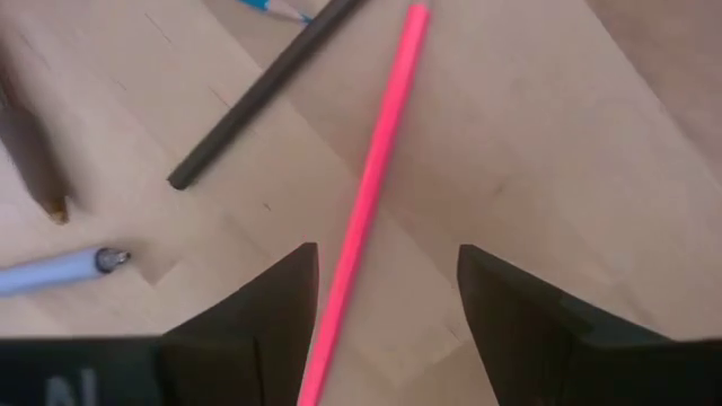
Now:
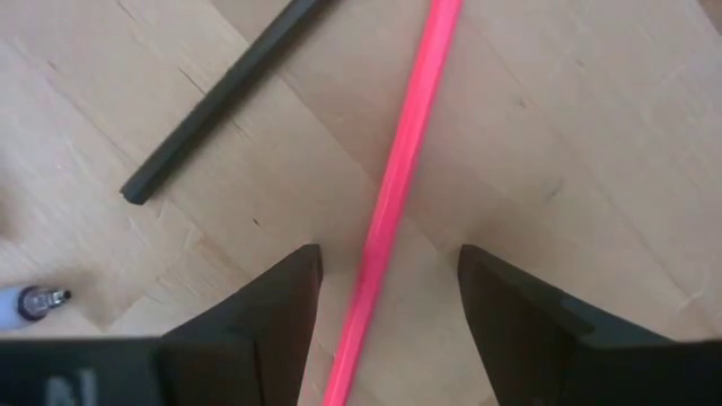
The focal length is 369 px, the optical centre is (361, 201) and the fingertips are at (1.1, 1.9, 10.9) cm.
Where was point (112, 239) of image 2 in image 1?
[161, 216]
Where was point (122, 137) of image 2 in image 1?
[170, 140]
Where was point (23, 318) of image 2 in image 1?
[99, 271]
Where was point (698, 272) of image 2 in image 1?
[626, 257]
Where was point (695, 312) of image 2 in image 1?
[624, 290]
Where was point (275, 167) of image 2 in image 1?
[282, 165]
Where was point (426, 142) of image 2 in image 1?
[397, 147]
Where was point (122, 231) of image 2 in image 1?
[168, 210]
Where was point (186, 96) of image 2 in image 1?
[216, 110]
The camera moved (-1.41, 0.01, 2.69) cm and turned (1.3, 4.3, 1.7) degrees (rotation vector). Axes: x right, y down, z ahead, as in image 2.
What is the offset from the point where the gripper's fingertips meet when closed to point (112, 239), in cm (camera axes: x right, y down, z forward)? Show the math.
Same point in image 1: (161, 216)
Lens distortion: small, but there's too little parallax to triangulate reliably
Estimated depth ≈ 10.0 cm
Right of the camera = (x - centre x) × depth / focal length = (112 - 361) × 10.0 / 369 = -6.7 cm
Down from the camera = (y - centre y) × depth / focal length = (239 - 201) × 10.0 / 369 = 1.0 cm
Offset = (right, down, depth) - fingertips = (-6.7, 1.0, 10.0) - (1.1, 1.9, 10.9) = (-7.8, -0.9, -0.9) cm
Between the fingers? no
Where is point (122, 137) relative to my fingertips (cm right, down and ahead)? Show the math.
Same point in image 1: (170, 140)
Lens distortion: small
With the camera's turn undone = (170, 140) rotated by (-1.3, -4.3, -1.7) degrees = (132, 152)
Disparity in y = 152 - 137 = 15 px
Pixels from centre = 152 - 201 = -49 px
Depth = (focal length × move down - pixels from centre × move ahead) / disparity = (369 × 0.01 - (-49) × 2.69) / 15 = (3.69 - (-131.81)) / 15 = 135.5 / 15 = 9.0 cm
Right of the camera = (x - centre x) × depth / focal length = (122 - 361) × 9.0 / 369 = -5.8 cm
Down from the camera = (y - centre y) × depth / focal length = (137 - 201) × 9.0 / 369 = -1.6 cm
Offset = (right, down, depth) - fingertips = (-5.8, -1.6, 9.0) - (1.1, 1.9, 10.9) = (-6.9, -3.5, -1.9) cm
Between the fingers? no
